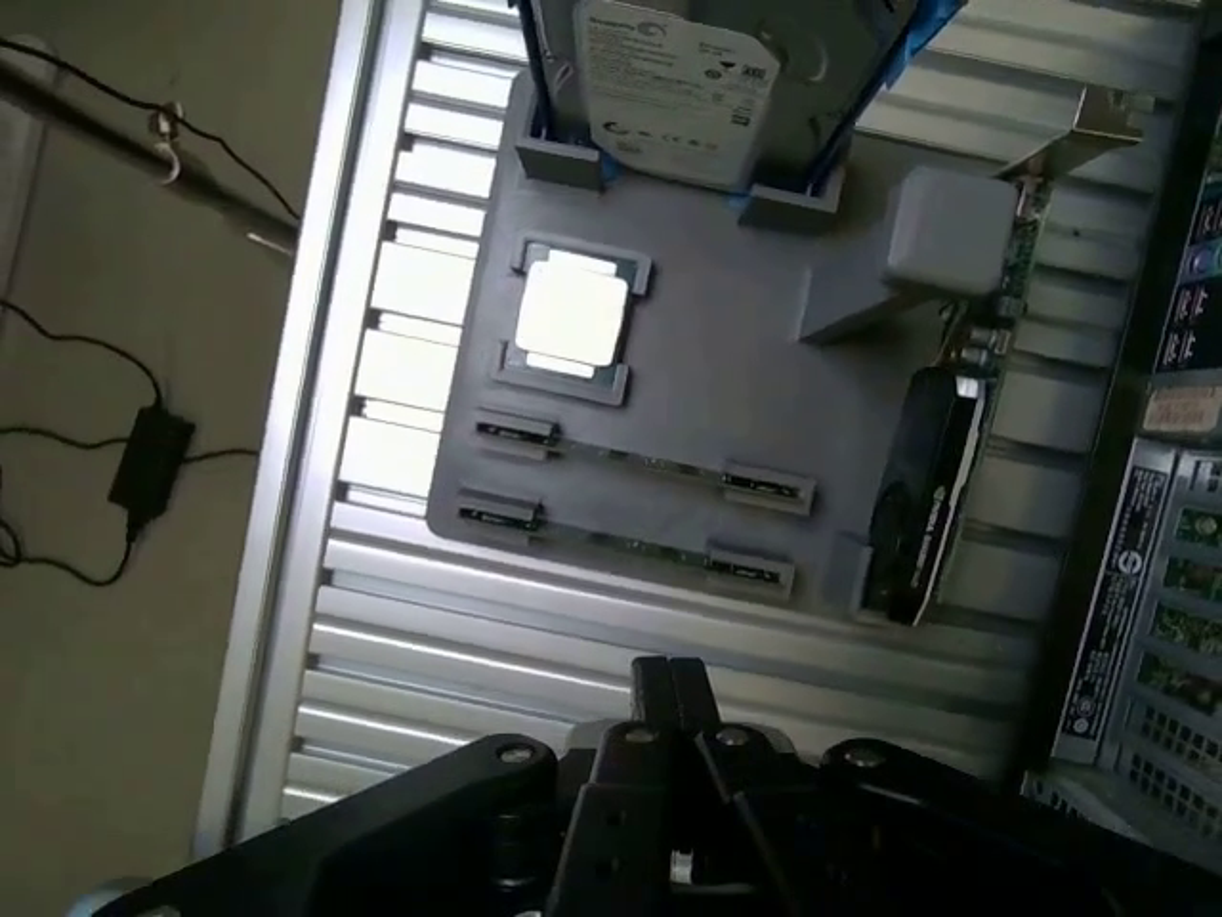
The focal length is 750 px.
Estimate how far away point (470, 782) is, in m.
0.095
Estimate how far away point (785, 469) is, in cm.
32.7
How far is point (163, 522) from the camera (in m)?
1.227
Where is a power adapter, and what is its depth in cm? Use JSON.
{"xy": [159, 440], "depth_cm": 120.9}
